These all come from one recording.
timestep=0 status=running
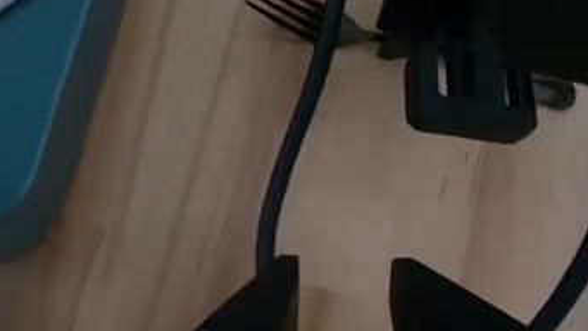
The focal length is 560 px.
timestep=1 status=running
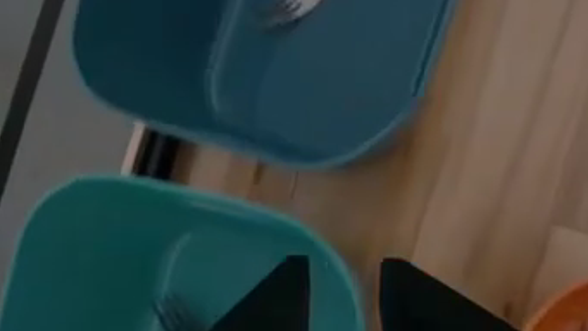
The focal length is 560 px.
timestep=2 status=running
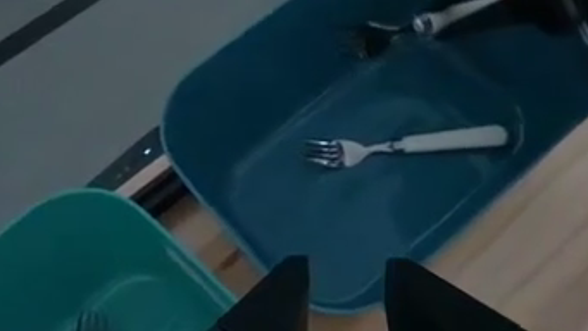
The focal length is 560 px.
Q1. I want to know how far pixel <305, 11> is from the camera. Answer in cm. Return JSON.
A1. {"answer_cm": 39.0}

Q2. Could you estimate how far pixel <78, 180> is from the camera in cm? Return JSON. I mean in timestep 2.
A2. {"answer_cm": 137.4}

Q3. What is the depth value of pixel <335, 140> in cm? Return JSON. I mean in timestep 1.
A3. {"answer_cm": 36.2}

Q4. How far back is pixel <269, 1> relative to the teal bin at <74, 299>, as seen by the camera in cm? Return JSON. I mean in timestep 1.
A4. {"answer_cm": 6.8}

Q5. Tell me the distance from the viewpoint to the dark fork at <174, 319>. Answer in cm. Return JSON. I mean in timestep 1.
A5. {"answer_cm": 37.5}

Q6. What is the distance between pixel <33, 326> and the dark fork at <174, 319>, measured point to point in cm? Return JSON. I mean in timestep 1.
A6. {"answer_cm": 9.7}

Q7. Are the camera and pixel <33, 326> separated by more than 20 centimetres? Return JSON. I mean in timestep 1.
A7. {"answer": true}

